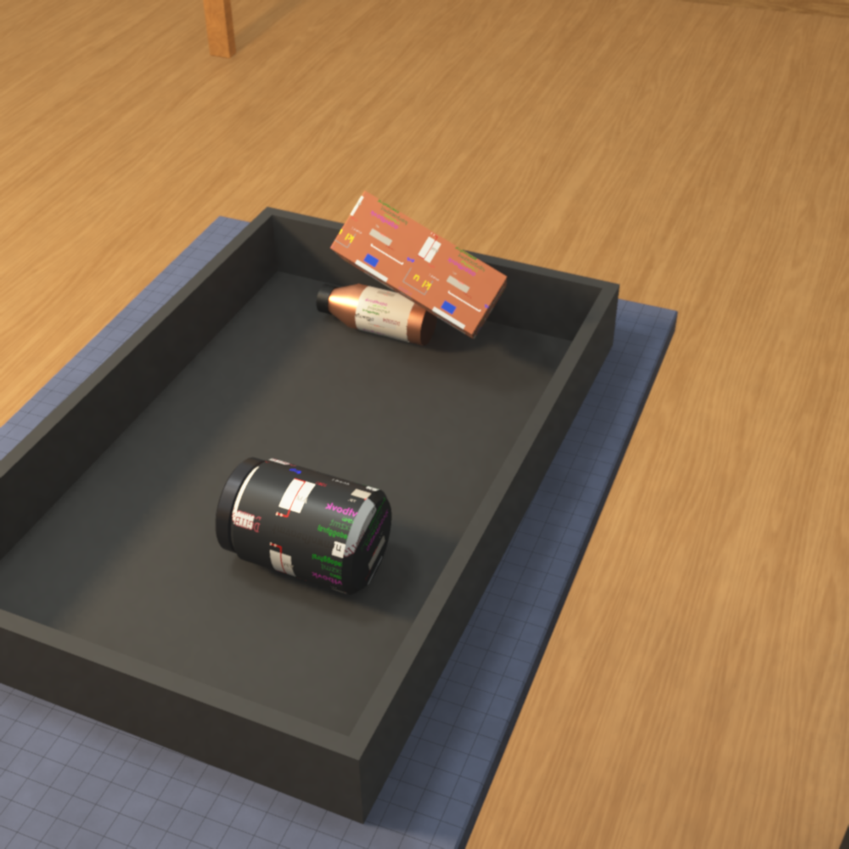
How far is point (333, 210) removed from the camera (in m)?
3.25

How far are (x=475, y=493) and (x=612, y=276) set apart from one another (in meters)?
2.02

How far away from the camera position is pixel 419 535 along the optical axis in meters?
1.02

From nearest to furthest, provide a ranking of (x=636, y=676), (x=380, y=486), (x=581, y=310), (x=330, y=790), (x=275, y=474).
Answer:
(x=330, y=790) → (x=275, y=474) → (x=380, y=486) → (x=581, y=310) → (x=636, y=676)

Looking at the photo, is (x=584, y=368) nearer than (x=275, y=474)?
No

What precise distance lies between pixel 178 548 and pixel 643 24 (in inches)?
145.82

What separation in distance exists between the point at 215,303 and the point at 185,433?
16.8 cm

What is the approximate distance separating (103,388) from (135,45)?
3.38 metres

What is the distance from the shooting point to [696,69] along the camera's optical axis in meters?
3.94

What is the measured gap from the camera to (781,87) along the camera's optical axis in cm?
383.1

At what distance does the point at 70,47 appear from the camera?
411.3 cm

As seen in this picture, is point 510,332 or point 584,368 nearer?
point 584,368

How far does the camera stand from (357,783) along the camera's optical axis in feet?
2.58

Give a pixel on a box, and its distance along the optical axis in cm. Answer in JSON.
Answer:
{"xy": [419, 265], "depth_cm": 111.1}

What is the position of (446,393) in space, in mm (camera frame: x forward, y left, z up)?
(1173, -22, 30)

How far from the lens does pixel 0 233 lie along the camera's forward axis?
124.95 inches

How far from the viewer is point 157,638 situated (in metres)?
0.94

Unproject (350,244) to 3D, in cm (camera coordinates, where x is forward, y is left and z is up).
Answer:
(111.4, 6.9, 16.8)

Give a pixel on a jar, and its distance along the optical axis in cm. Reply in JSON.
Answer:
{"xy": [304, 523], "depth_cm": 92.8}
